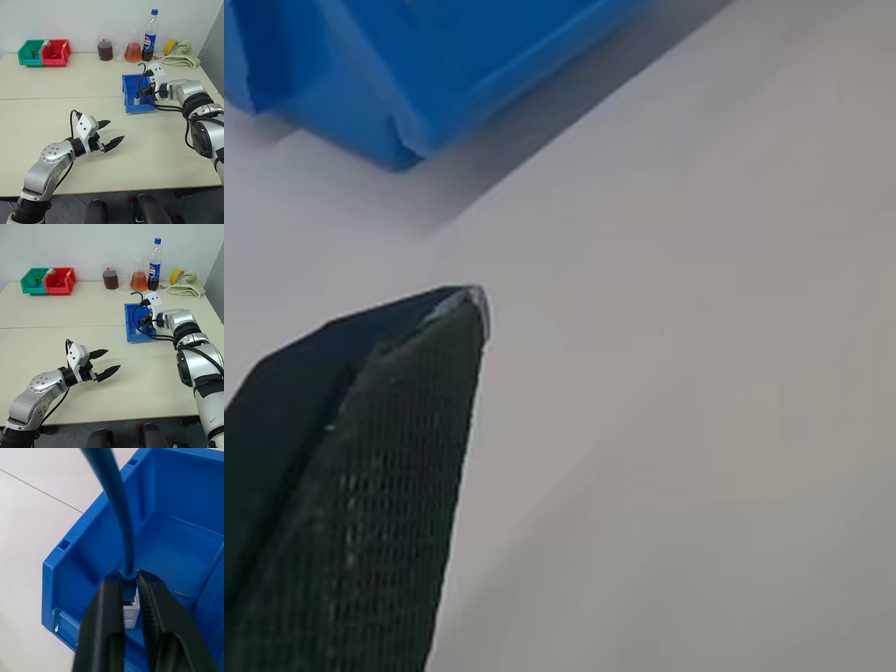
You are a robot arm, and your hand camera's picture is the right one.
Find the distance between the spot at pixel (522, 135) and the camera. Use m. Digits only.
0.265

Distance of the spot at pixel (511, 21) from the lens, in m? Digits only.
0.235

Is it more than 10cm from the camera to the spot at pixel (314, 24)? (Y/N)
Y.

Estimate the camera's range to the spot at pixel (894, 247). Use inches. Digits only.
9.2

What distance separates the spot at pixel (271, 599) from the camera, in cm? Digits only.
6.8

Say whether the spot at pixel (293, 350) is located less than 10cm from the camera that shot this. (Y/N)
Y.

